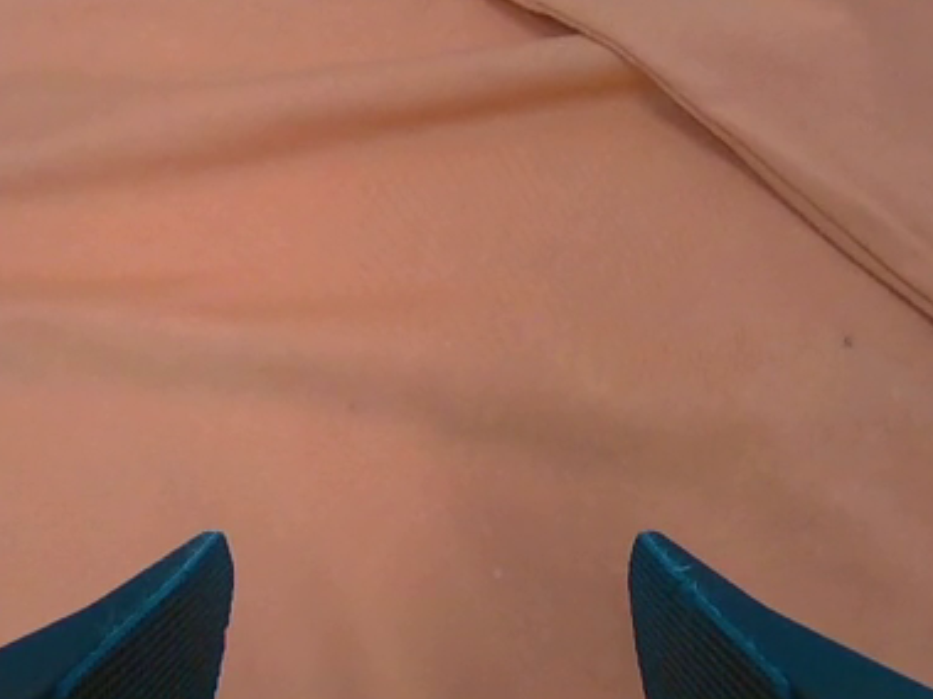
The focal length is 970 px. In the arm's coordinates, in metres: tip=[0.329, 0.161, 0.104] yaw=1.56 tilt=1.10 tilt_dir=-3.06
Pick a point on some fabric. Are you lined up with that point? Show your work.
Fabric: pixel (116, 205)
Going straight down, the gripper lands at: (497, 588)
Error right in the picture ≈ -0.106 m
Error up in the picture ≈ 0.108 m
Picture right, in the arm's axes = (cos(yaw), sin(yaw)) = (cos(1.56), sin(1.56)) = (0.011, 1.000)
Picture up, in the arm's axes = (-sin(yaw), cos(yaw)) = (-1.000, 0.011)
Move = error right × picture right + error up × picture up = -0.106 × (0.011, 1.000) + 0.108 × (-1.000, 0.011) = (-0.109, -0.105) m
Target = tip + move = (0.329, 0.161) + (-0.109, -0.105) = (0.220, 0.056) m
Length of the move = √((-0.109)² + (-0.105)²) = 0.151 m
Lined up (within 0.02 m)? 0.151 ≥ 0.02, so no
